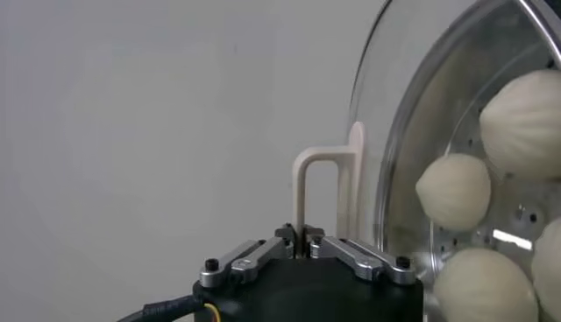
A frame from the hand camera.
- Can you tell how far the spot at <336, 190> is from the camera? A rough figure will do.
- 54 centimeters
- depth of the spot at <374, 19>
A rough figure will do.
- 51 centimeters
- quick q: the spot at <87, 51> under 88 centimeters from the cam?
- yes
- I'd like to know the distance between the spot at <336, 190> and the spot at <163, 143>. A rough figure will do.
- 34 centimeters
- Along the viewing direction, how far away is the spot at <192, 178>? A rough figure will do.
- 54 centimeters
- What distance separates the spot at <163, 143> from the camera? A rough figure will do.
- 54 centimeters
